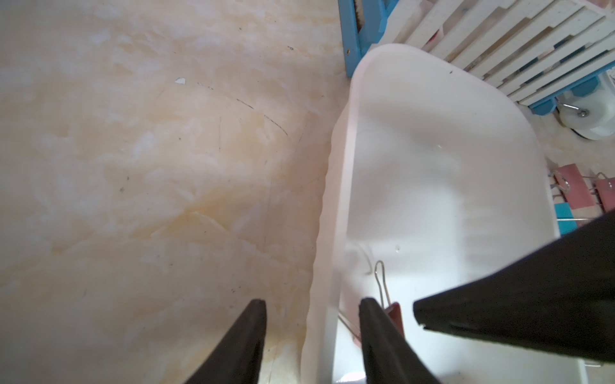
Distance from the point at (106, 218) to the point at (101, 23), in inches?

Best guess: 5.3 inches.

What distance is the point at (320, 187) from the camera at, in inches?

I'd estimate 6.9 inches.

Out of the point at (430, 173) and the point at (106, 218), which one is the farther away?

The point at (430, 173) is more distant.

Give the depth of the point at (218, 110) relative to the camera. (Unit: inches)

It's roughly 6.5 inches from the lens.

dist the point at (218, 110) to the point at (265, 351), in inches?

I get 6.3 inches.

